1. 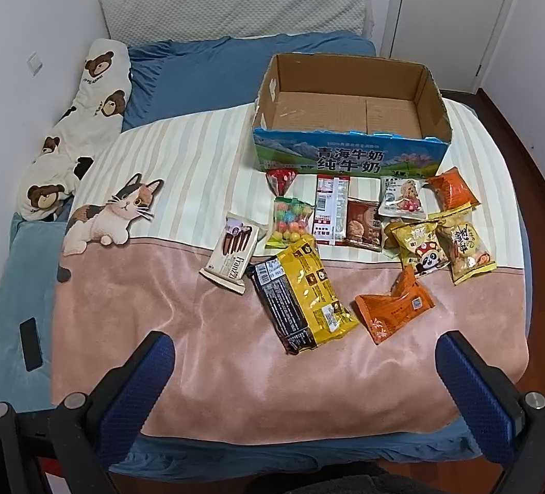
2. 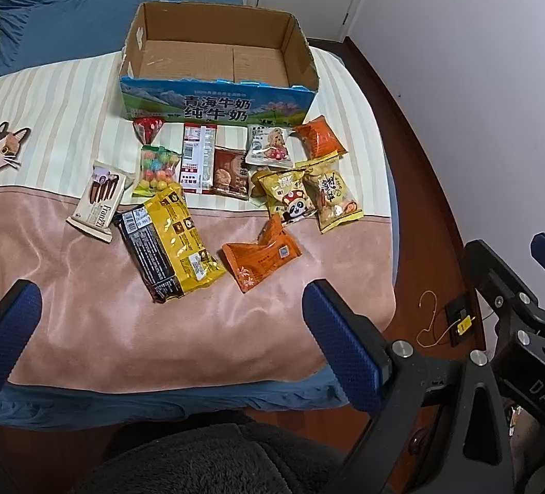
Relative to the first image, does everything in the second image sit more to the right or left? Left
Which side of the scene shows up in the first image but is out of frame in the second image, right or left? Left
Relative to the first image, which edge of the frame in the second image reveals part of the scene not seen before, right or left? Right
